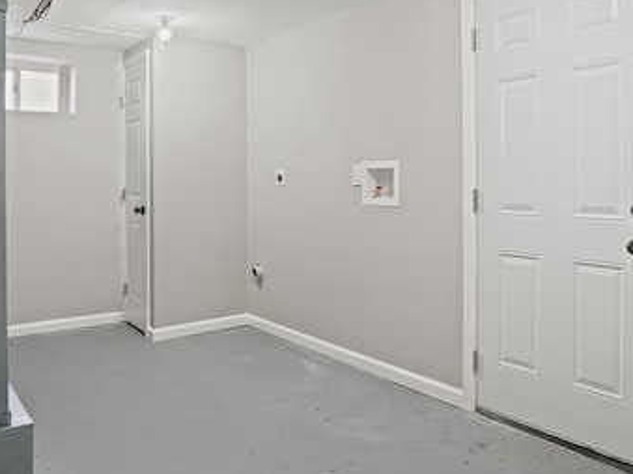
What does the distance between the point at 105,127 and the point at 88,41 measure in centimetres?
70

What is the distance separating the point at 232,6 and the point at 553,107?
203 centimetres

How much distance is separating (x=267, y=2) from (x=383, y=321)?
2.08 metres

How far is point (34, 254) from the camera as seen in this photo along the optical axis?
4.33 metres

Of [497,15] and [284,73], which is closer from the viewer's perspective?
[497,15]

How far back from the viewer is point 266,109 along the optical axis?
4376 millimetres

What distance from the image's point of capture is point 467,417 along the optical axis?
2973 millimetres

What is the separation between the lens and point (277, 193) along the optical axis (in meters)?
4.35

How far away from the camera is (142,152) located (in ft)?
14.1

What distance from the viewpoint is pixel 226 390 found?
3300 millimetres

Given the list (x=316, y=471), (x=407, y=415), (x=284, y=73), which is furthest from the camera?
(x=284, y=73)

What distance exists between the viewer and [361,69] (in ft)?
11.6

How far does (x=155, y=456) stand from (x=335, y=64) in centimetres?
253

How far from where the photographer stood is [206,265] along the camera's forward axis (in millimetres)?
4502

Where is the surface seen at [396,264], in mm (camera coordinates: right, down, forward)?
(465, 148, 3419)

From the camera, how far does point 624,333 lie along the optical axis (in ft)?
7.94

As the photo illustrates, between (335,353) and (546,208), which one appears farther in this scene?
(335,353)

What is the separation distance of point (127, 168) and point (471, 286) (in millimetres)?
2957

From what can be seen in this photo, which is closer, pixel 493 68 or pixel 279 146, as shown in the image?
pixel 493 68

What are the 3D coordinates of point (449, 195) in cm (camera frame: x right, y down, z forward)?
(70, -23, 308)

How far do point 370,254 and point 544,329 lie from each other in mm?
1174

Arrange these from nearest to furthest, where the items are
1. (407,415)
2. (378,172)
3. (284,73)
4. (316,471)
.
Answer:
(316,471) < (407,415) < (378,172) < (284,73)

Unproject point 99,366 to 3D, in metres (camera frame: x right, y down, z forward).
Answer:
(-1.38, 0.81, 3.66)
